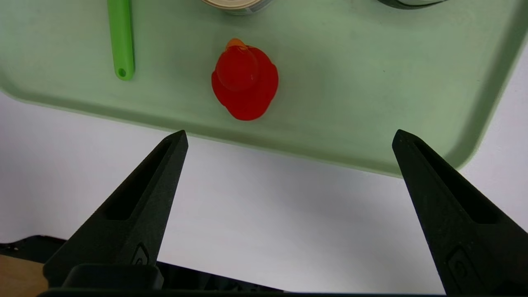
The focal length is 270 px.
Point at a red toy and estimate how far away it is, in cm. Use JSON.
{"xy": [244, 78], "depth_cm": 16.0}
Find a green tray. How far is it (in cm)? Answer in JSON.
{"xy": [387, 69], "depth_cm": 18.5}
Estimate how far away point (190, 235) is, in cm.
25.0
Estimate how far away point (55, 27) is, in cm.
20.1
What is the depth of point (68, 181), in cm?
24.7
